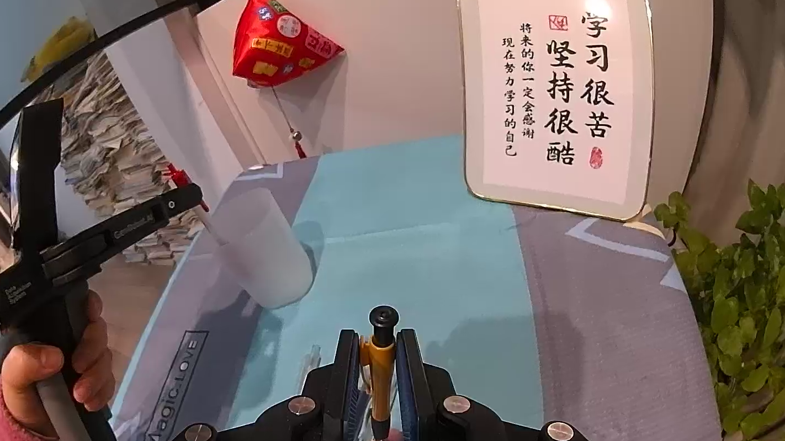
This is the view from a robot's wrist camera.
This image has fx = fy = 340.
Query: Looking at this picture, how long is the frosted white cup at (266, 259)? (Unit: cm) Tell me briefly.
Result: I'd guess 11.3 centimetres.
